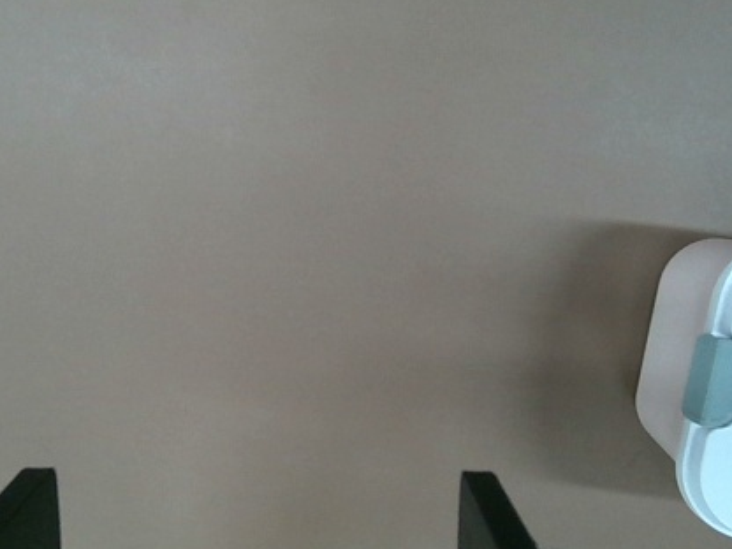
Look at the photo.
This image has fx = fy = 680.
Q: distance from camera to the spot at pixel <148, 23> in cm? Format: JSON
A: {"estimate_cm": 58.2}
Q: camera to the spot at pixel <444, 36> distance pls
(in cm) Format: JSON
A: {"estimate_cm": 60.3}
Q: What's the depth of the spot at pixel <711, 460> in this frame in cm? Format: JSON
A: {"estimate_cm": 52.0}
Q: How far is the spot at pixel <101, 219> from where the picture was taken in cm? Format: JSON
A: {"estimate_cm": 60.8}
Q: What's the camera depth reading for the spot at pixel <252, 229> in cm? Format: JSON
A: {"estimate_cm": 62.0}
